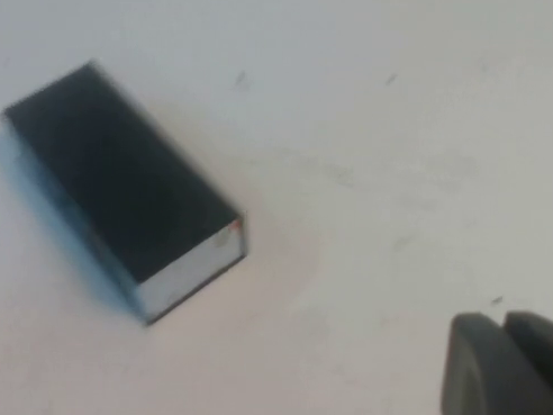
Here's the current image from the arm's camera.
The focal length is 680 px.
Operator: distance camera the case at column 118, row 183
[cm] Tell me briefly.
Robot: Around 37.9 centimetres.
Operator: Let me know the depth of the point at column 251, row 209. [cm] Tell me briefly.
Robot: 41.1 centimetres or so.
Operator: How much farther from the viewer is the point at column 517, row 15 than the point at column 404, row 168? [cm] Tell me briefly.
Robot: Close to 7.0 centimetres.
Operator: What distance is the point at column 442, row 273 from the camera at? [cm] Tell me briefly.
Robot: About 37.3 centimetres.
Operator: Is the point at column 368, row 373 nearer the camera than the point at column 255, row 42 is?
Robot: Yes
Operator: the depth at the point at column 525, row 300? [cm] Tell me briefly.
Robot: Maybe 35.7 centimetres.
